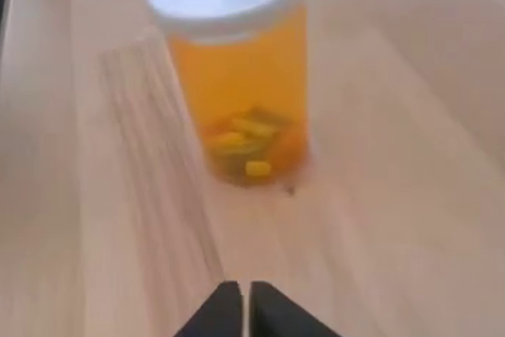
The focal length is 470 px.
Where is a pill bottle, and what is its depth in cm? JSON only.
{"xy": [229, 13], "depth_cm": 12.3}
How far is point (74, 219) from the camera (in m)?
0.179
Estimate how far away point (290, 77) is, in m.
0.141
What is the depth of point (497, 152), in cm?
15.7
